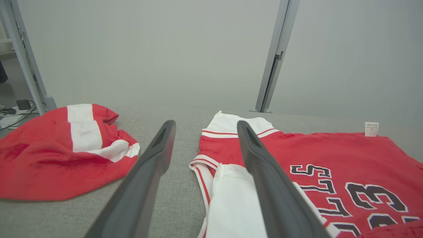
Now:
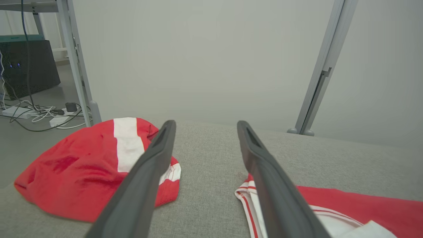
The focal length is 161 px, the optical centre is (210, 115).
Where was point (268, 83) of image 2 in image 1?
[229, 67]
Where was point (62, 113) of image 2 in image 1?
[13, 112]
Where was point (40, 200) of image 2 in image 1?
out of view
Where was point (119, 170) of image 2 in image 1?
[74, 151]
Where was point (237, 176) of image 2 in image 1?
[193, 148]
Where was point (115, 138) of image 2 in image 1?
[69, 123]
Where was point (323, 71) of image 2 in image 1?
[276, 55]
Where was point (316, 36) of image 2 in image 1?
[268, 22]
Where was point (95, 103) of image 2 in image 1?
[50, 98]
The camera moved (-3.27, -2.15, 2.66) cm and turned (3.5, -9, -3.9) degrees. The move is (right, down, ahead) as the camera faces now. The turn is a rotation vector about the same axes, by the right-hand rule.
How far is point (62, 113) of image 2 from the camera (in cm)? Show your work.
In image 1: (13, 112)
Lens distortion: too large to triangulate
Estimated depth ~ 113.1 cm
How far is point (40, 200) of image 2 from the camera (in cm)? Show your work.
In image 1: out of view, so can't triangulate
Estimated depth ~ 18.4 cm
